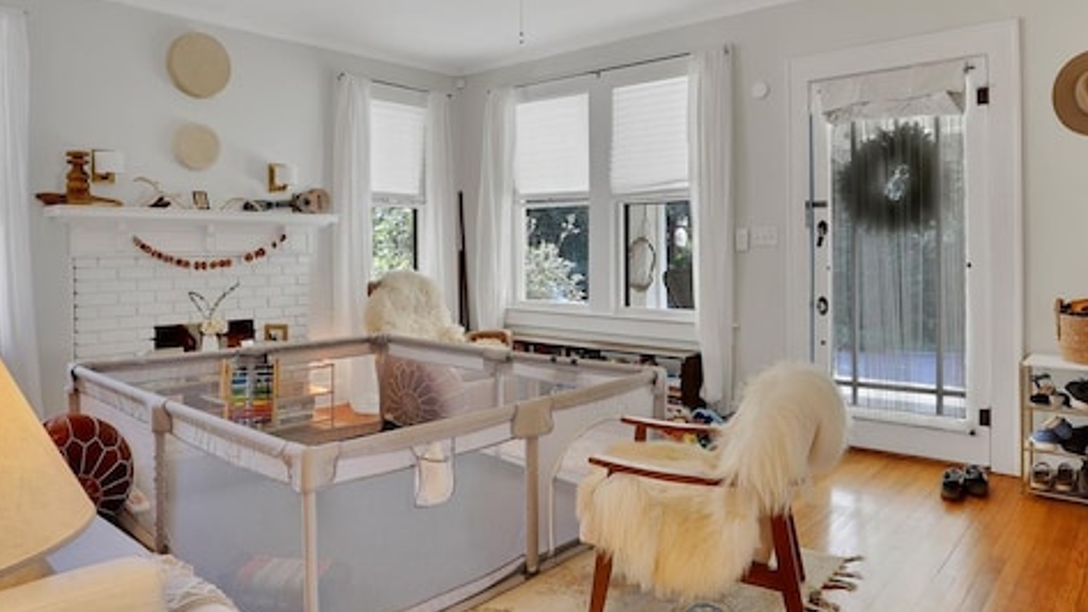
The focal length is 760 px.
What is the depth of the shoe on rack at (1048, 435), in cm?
349.8
